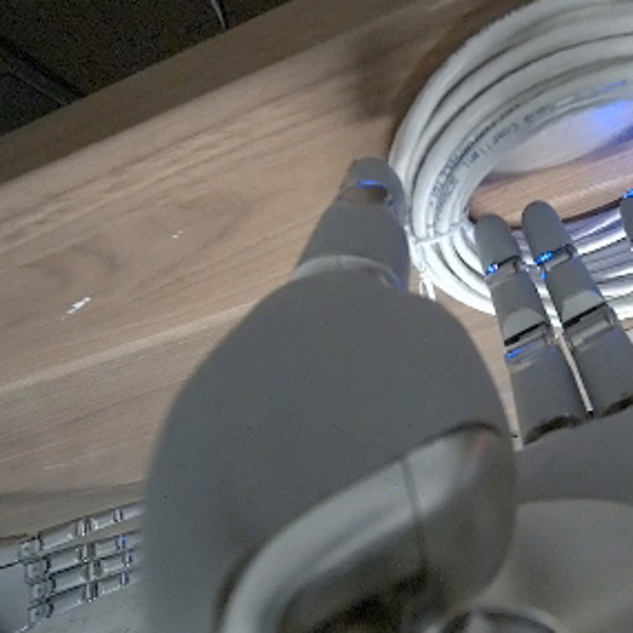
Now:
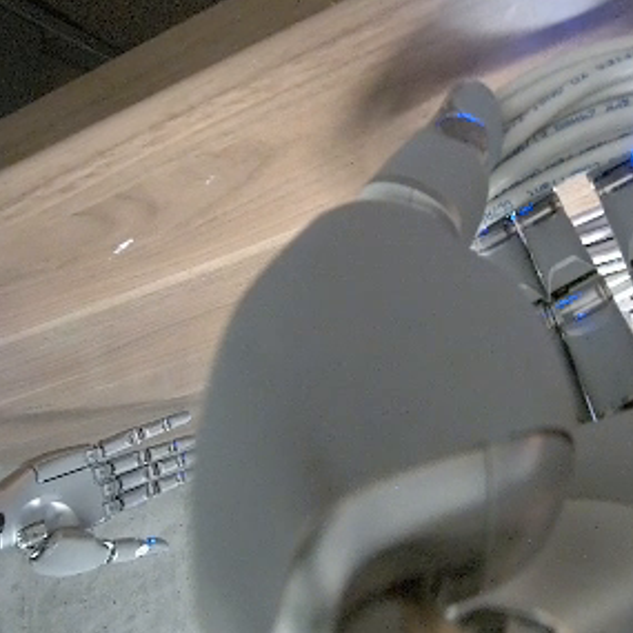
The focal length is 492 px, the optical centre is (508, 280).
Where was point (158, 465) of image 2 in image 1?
[101, 563]
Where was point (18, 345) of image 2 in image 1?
out of view
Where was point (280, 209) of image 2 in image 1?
[256, 271]
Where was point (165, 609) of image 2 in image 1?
out of view
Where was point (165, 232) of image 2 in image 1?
[126, 291]
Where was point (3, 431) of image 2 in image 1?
out of view
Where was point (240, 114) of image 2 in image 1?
[213, 160]
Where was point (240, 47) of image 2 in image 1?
[216, 86]
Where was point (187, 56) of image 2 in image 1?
[159, 95]
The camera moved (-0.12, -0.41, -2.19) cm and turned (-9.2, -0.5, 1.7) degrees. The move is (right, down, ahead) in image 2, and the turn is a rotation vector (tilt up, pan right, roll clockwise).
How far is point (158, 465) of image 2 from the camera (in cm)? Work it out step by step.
Match in image 1: (101, 563)
Lens distortion: small, but non-square pixels can throw off triangulation
Estimated depth ≈ 58.4 cm
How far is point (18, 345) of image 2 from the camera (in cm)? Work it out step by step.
Match in image 1: out of view, so can't triangulate
Estimated depth ≈ 34.9 cm
